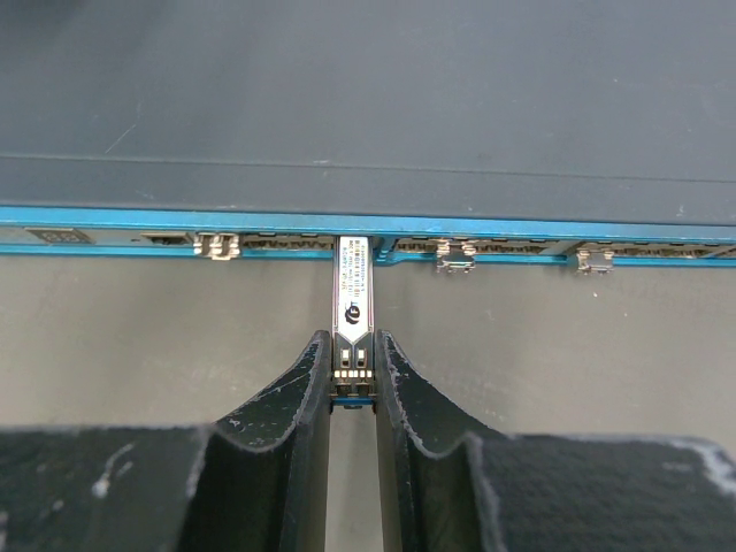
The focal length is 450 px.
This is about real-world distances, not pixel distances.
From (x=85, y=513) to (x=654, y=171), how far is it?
17.7 centimetres

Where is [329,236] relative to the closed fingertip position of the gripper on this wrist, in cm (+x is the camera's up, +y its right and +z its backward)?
(3.4, -0.9, 0.0)

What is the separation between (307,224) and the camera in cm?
13.7

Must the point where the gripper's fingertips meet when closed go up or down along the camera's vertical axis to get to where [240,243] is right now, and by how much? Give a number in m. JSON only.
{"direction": "up", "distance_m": 0.032}

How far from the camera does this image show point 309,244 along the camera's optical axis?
162mm

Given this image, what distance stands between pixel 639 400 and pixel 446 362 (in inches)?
3.10

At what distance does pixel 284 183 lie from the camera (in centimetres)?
13.9

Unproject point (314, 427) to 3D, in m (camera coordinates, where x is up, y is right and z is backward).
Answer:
(-0.025, -0.009, -0.077)

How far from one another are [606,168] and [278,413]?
0.134m

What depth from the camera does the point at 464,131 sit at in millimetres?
149

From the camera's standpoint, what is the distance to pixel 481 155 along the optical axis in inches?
5.81

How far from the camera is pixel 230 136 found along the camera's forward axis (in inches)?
5.58

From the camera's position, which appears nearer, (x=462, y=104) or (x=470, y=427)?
(x=470, y=427)

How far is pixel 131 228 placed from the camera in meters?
0.134

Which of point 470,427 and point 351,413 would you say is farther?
point 351,413

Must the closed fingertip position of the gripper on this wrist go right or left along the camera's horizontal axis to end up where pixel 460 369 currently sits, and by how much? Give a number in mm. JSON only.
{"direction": "right", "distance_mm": 39}

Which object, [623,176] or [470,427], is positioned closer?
[470,427]

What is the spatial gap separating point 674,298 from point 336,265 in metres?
0.146

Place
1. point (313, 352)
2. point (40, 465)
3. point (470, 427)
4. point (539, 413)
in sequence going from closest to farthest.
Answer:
point (40, 465), point (470, 427), point (313, 352), point (539, 413)

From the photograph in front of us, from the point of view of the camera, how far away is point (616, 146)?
0.153 m

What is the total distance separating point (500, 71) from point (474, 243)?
60 millimetres

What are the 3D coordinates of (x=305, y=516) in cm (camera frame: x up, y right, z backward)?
(-3.3, -0.9, -6.2)

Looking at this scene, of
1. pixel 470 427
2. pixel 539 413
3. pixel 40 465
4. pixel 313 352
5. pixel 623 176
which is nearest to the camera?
pixel 40 465

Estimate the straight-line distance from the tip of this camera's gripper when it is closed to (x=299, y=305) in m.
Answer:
0.035

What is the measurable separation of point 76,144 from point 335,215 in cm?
8.2

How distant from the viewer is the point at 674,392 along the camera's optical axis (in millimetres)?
178

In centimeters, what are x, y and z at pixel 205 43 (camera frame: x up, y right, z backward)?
(7.9, -5.4, -14.9)
